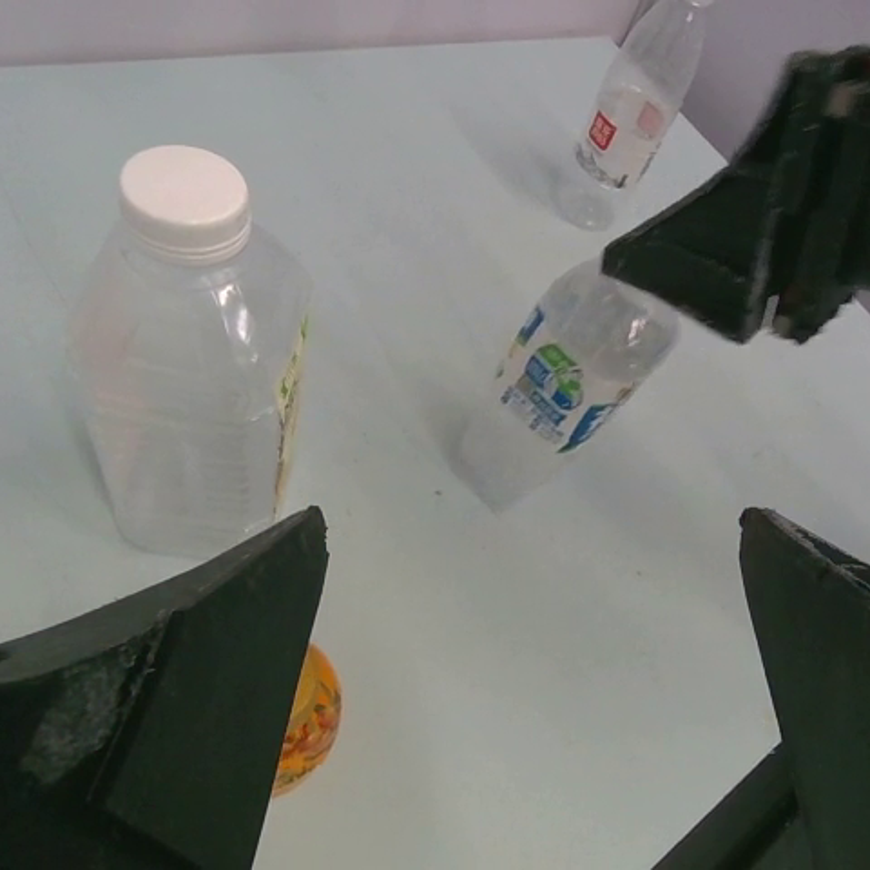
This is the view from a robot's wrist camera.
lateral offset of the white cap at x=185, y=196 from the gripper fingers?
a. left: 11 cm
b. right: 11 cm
a.
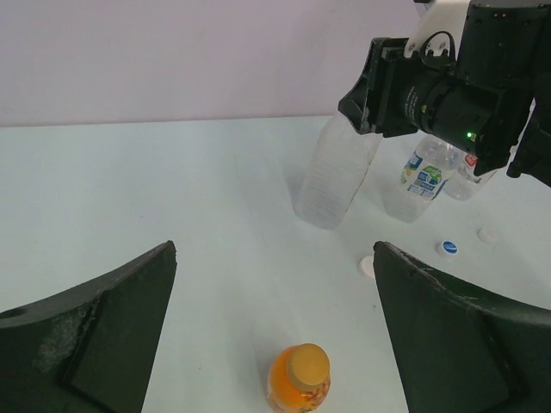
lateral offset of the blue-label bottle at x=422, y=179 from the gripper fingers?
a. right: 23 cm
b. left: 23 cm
a.
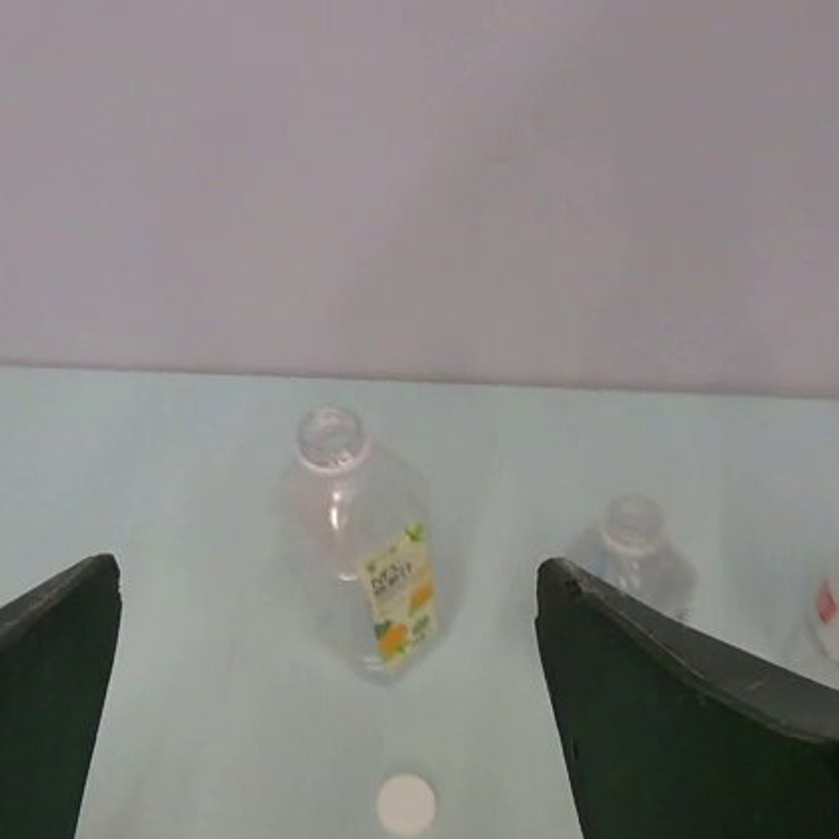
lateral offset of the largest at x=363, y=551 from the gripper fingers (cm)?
right: 2 cm
